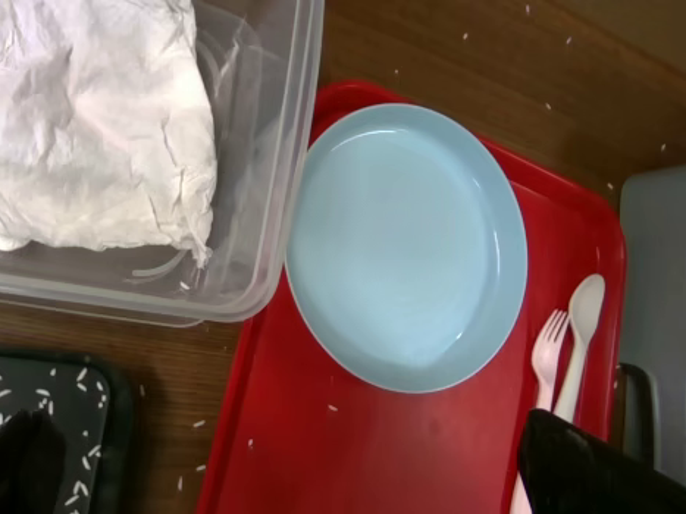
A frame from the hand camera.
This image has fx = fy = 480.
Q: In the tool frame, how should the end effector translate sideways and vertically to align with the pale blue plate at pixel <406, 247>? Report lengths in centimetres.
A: right by 7.7, then down by 5.8
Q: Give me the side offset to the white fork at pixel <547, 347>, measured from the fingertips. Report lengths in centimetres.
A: right by 19.0
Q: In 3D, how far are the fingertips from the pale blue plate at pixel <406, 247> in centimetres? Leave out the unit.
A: 24.3
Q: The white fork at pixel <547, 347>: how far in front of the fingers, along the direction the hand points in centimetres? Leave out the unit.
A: 22.0
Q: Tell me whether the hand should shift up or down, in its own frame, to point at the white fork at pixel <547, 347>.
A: down
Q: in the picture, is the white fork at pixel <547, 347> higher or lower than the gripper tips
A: higher
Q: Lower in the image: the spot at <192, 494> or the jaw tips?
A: the spot at <192, 494>
